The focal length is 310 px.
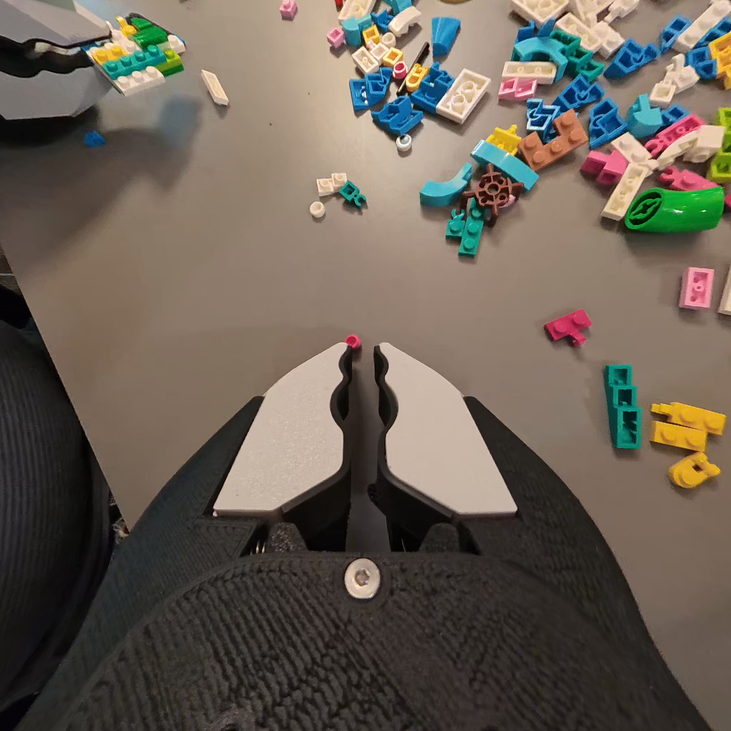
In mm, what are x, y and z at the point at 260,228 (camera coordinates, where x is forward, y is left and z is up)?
(174, 60, 78)

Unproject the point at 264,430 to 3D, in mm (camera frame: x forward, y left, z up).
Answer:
(81, 27, -17)

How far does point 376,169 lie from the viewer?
0.164 metres

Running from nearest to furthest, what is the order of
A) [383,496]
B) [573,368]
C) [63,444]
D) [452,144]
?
[383,496], [573,368], [452,144], [63,444]

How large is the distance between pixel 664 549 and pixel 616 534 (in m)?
0.016

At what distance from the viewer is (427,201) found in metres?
0.153

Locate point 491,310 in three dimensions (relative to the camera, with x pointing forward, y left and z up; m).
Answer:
(0.142, -0.058, 0.025)

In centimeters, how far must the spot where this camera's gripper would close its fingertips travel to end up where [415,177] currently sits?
9.2

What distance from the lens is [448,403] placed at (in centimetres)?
9.1

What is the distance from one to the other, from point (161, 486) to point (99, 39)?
0.810 feet

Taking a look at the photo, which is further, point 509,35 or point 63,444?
point 63,444

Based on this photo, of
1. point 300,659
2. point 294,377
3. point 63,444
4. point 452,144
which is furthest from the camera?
point 63,444

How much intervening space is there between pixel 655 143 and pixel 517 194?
58 millimetres

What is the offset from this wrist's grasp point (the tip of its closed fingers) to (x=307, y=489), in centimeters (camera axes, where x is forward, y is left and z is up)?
(-7.7, 1.3, -3.7)

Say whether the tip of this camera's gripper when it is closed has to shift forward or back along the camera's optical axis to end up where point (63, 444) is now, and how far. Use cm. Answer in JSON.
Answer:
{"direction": "forward", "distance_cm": 9.2}

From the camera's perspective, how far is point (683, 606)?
0.112m

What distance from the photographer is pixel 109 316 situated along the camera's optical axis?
0.187 m

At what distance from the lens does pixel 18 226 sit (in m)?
0.215

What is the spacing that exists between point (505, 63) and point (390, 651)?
8.96 inches

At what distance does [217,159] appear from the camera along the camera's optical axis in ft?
0.614

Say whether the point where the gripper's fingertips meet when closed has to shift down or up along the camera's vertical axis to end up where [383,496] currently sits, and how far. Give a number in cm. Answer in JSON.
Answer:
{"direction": "down", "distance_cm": 4.1}

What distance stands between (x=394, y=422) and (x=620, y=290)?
122mm

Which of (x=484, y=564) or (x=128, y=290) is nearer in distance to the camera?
(x=484, y=564)

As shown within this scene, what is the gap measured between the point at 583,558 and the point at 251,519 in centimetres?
6.3

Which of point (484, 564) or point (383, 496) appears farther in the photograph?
point (383, 496)

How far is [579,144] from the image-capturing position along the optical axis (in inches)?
5.41

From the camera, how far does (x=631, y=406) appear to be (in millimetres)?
120
